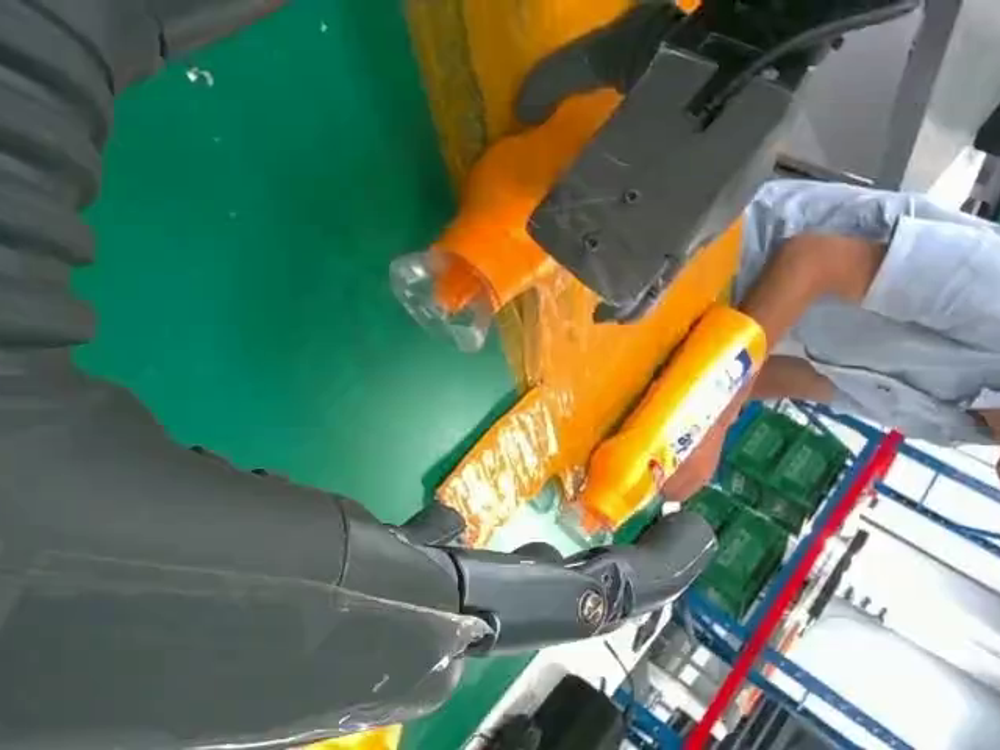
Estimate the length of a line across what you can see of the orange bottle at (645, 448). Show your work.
True size ~ 25.1 cm
Edges: (585, 524), (749, 319)
Apparent size = sqrt((749 - 585)**2 + (524 - 319)**2) = 263 px
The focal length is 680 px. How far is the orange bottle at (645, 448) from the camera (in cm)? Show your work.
Depth = focal length * true size / apparent size = 680 * 25.1 / 263 = 64.9 cm
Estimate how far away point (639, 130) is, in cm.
25.4
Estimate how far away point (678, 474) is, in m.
0.737
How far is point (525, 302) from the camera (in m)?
0.451
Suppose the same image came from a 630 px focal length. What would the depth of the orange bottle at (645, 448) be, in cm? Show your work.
Depth = focal length * true size / apparent size = 630 * 25.1 / 263 = 60.1 cm
